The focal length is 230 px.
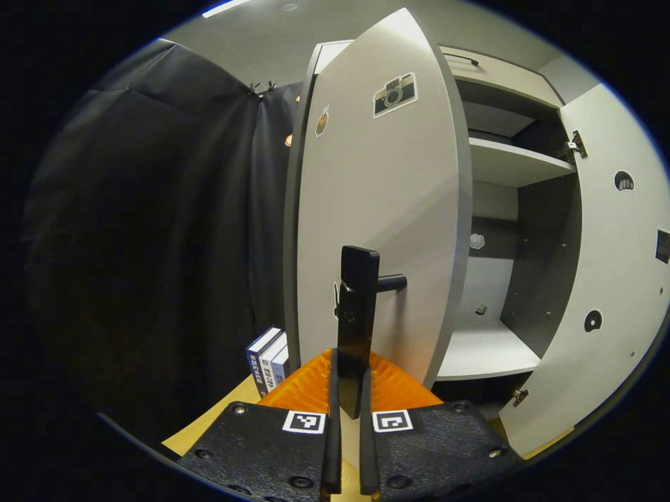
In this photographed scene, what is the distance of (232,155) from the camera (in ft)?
1.800

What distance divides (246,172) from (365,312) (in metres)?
0.667

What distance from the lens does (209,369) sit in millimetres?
468

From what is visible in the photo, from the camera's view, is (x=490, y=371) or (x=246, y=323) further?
(x=246, y=323)

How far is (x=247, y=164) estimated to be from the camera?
0.611m

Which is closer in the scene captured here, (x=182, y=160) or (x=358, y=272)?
(x=358, y=272)

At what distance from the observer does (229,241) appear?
586 mm

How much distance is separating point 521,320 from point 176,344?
70.9cm

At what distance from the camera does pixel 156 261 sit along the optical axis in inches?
14.74

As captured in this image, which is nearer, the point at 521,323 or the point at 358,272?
the point at 358,272

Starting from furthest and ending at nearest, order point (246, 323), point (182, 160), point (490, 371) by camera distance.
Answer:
point (246, 323) → point (182, 160) → point (490, 371)

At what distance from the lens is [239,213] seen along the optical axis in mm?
613

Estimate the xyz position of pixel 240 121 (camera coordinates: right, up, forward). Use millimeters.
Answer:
(-301, 457, 541)

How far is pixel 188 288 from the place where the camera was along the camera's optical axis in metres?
0.455

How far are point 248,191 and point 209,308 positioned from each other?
16.03 inches

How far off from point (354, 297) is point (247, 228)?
0.618m

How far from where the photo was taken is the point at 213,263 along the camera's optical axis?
0.535 meters

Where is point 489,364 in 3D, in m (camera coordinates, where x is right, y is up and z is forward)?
(0.190, -0.162, 0.193)

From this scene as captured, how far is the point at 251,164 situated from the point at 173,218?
0.329m

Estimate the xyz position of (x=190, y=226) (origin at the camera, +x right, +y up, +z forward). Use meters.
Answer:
(-0.354, 0.067, 0.460)

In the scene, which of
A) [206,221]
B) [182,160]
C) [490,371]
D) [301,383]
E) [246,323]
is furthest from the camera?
[246,323]

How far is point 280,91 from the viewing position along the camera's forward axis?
0.566m

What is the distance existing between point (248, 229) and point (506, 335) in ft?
2.319
